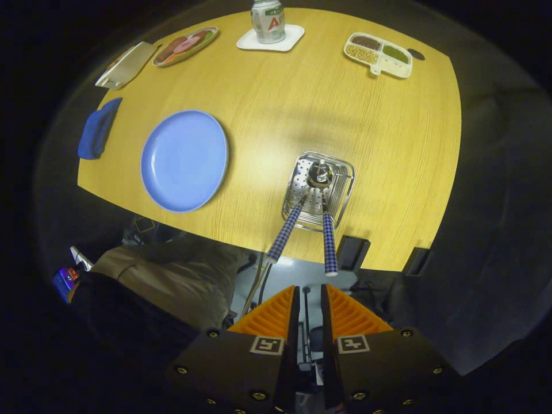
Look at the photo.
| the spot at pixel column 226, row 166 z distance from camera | 0.29 meters. |
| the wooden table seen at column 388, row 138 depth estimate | 0.27 meters. |
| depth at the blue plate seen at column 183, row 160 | 0.31 meters. |
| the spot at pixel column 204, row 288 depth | 0.40 meters. |
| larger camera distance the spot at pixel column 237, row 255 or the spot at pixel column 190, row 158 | The spot at pixel column 237, row 255. |
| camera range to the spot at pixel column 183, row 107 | 0.30 meters. |
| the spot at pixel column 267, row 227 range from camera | 0.33 meters. |
